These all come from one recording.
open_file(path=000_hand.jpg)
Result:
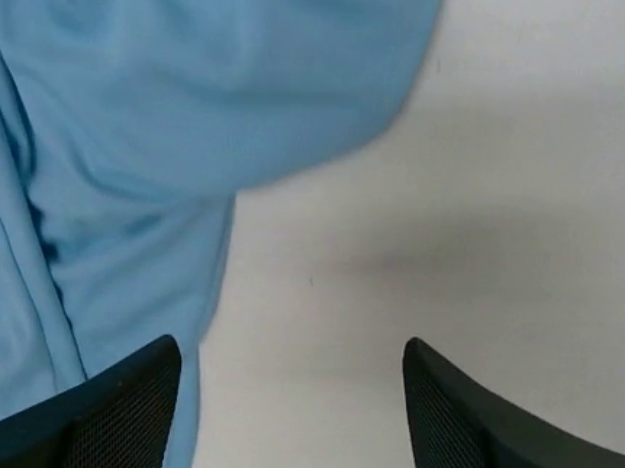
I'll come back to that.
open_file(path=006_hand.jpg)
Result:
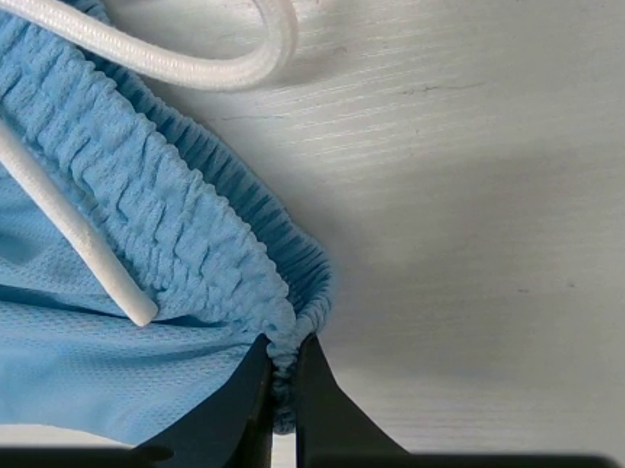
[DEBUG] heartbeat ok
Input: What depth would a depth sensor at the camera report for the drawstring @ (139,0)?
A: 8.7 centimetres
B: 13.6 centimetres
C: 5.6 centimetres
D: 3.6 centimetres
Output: B: 13.6 centimetres
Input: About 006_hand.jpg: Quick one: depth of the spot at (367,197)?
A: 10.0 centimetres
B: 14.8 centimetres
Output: B: 14.8 centimetres
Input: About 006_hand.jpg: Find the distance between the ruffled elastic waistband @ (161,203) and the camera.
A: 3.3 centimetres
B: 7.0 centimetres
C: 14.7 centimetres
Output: C: 14.7 centimetres
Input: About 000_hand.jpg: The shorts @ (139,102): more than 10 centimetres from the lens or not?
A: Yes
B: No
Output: A: Yes
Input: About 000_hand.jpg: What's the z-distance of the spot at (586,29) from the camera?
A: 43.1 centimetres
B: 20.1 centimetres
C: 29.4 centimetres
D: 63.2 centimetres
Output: B: 20.1 centimetres
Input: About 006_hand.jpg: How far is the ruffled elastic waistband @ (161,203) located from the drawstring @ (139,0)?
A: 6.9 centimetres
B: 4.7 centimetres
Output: B: 4.7 centimetres
